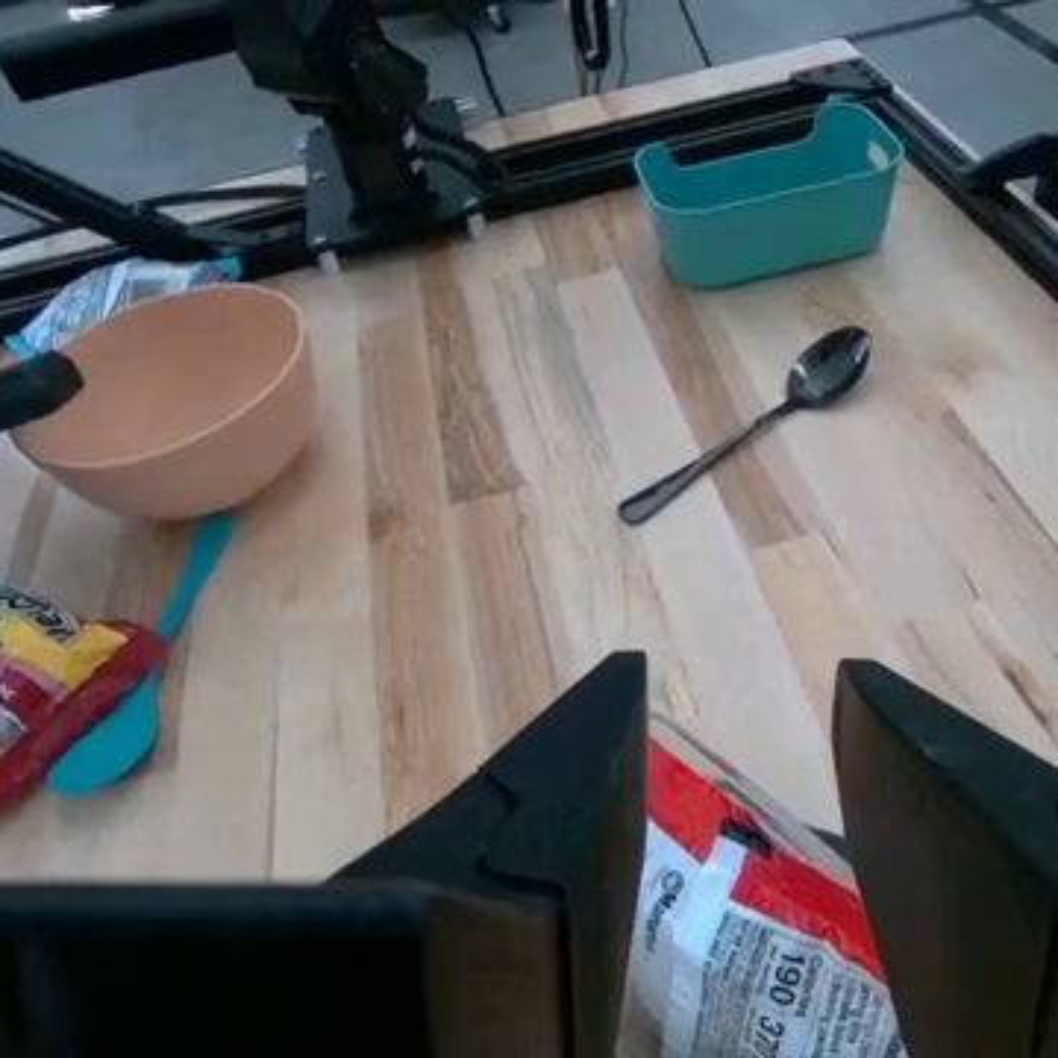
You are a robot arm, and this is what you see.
The snack packet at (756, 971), compared to the orange bowl at (180, 339), appears on the right side in the image.
Pushing the orange bowl at (180, 339) to the snack packet moves it, in depth from the camera, closer
Looking at the image, the orange bowl at (180, 339) is positioned relative to the snack packet in this vertical direction: up.
